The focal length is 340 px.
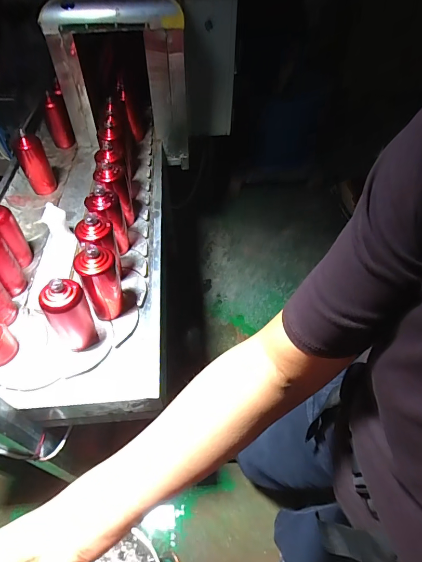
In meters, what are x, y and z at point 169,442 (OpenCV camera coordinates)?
(-0.038, 0.146, 0.313)

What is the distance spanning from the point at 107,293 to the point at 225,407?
585 mm

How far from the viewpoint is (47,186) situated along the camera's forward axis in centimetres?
121.0

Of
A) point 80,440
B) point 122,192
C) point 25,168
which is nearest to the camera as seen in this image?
point 80,440

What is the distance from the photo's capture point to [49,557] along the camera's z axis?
268 millimetres

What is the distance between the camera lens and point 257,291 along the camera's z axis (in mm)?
1846

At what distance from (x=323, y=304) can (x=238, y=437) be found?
0.471ft

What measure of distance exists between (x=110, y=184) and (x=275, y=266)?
124.7 centimetres

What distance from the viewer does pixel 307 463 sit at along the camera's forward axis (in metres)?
0.643

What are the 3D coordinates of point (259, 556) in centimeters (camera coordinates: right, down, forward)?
(15.3, 86.9, 108.6)

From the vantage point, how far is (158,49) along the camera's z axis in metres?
1.409

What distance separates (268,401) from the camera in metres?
0.311

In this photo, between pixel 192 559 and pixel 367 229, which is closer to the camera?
pixel 367 229

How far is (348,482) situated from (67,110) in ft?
4.773

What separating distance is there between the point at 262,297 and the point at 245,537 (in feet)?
3.484

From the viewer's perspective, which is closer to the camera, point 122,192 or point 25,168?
point 122,192

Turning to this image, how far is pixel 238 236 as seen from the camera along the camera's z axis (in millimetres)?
2027

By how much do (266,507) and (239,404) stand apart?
1053 mm

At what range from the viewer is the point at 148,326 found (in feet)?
2.814

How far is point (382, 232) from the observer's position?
218 millimetres

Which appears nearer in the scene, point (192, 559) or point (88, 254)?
point (88, 254)

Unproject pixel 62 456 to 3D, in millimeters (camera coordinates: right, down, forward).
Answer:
(-349, 411, 809)

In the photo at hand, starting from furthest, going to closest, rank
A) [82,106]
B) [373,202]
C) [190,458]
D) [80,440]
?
[82,106], [80,440], [190,458], [373,202]
